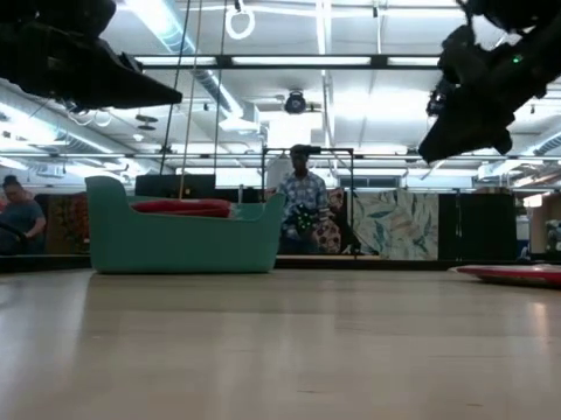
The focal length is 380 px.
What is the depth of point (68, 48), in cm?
35.9
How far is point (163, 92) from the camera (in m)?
0.38
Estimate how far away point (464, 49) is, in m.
0.36
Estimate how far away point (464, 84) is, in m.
0.35
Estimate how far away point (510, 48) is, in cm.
40.5
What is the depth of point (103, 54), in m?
0.35
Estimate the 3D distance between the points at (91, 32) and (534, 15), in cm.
46.1
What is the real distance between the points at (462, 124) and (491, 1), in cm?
13.4
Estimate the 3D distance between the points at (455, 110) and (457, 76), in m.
0.07
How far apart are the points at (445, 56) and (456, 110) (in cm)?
7.3
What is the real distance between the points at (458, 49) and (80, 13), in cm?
35.6
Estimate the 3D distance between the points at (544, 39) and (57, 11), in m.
0.47
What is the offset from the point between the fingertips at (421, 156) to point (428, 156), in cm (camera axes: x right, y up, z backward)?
1.0, 0.1, -0.6
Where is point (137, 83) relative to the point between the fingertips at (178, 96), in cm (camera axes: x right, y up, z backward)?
-2.9, 0.5, 2.6
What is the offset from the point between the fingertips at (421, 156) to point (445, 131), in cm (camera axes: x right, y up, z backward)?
2.0, 2.4, 3.3
